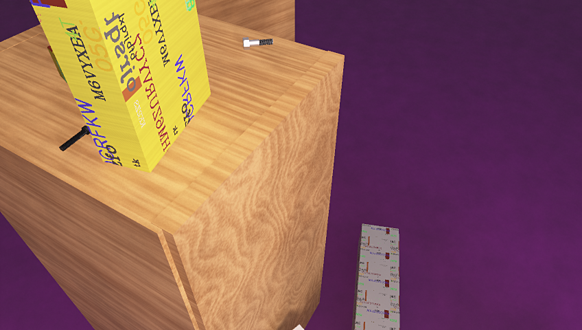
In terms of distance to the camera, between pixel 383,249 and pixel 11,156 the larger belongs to pixel 383,249.
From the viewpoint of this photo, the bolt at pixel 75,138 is 27.5 cm away.
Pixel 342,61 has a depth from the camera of 36.1 cm.
